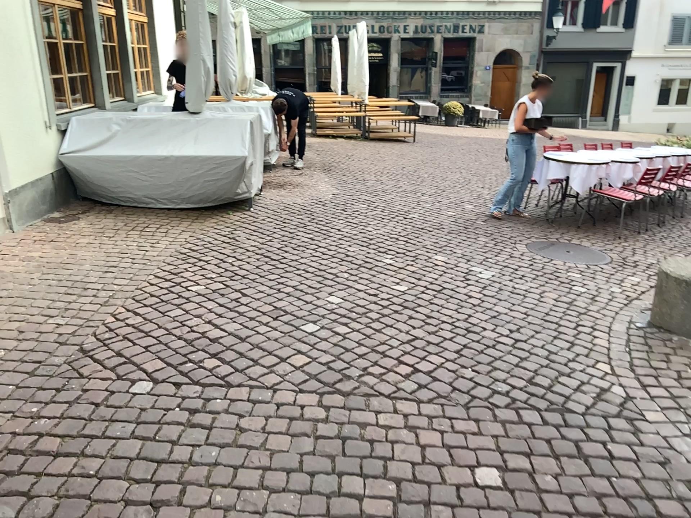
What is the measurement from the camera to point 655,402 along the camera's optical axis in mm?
2812

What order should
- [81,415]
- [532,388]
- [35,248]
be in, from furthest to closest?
[35,248] → [532,388] → [81,415]

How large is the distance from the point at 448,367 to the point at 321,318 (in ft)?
2.84

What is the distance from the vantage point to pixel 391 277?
4305 mm

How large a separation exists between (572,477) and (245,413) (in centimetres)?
133

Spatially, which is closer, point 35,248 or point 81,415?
point 81,415

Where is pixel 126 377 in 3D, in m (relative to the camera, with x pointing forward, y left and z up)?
(2.71, 1.00, -0.56)

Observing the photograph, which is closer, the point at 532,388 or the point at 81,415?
the point at 81,415

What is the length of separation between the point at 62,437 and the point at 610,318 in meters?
3.34

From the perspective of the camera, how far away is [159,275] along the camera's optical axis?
13.3ft

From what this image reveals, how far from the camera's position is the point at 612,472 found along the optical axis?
2217mm

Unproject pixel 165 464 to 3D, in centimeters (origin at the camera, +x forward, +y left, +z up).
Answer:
(211, 64, -75)

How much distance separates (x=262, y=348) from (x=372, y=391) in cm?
69

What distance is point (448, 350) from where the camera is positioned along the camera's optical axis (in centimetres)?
318

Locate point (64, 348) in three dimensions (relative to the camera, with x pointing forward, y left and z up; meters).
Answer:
(2.99, 1.43, -0.46)

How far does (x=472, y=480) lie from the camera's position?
2113 mm

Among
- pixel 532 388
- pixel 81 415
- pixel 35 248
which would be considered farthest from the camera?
pixel 35 248

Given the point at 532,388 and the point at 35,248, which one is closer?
the point at 532,388

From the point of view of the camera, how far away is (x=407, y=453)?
226 centimetres

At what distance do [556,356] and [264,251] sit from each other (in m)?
2.45

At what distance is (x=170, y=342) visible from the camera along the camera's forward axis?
3084 mm

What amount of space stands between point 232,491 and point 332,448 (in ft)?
1.47

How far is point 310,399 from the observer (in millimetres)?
2605
